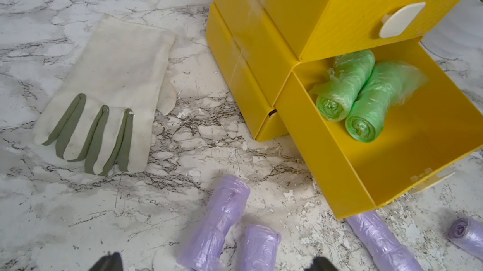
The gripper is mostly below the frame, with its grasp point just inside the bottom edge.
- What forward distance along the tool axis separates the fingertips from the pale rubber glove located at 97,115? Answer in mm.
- Roughly 250 millimetres
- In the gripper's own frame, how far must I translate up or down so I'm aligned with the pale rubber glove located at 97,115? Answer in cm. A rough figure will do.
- Down 6 centimetres
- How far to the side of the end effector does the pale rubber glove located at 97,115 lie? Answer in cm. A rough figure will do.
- Left 15 centimetres
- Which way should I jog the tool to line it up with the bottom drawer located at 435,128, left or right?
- Right
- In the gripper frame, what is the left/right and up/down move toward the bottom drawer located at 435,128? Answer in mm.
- Right 276 millimetres; down 65 millimetres
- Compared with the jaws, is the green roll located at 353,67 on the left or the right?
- Right
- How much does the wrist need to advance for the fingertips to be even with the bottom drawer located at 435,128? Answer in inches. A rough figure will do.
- Roughly 9 inches
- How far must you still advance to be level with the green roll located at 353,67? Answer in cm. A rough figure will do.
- Roughly 23 centimetres
